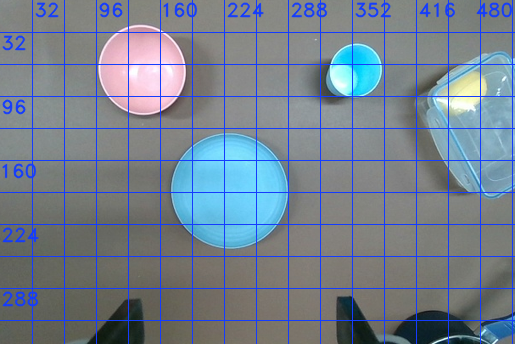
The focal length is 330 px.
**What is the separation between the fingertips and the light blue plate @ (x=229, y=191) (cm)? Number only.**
42.3

